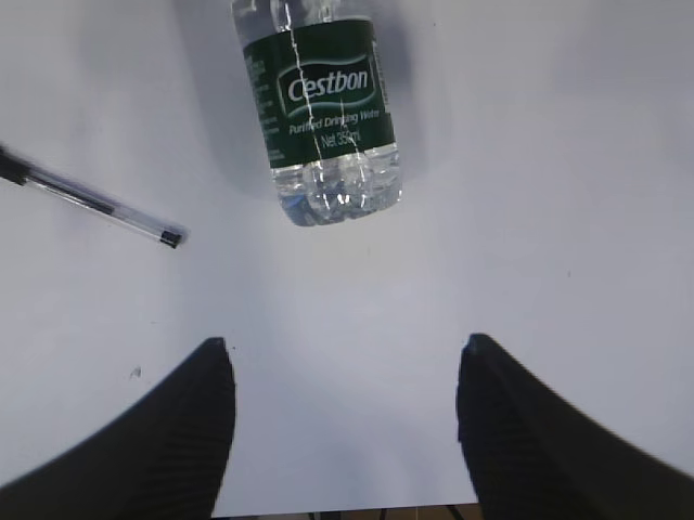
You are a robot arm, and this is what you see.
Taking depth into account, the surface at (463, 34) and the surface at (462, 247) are 11.2 centimeters apart.
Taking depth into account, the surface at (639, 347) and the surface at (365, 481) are 18.0 centimeters apart.
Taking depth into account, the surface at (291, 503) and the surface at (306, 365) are 9.1 centimeters apart.
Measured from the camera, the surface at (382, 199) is 23.7 centimeters away.
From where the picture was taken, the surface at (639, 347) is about 31.1 centimeters away.
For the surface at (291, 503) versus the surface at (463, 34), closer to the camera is the surface at (463, 34).
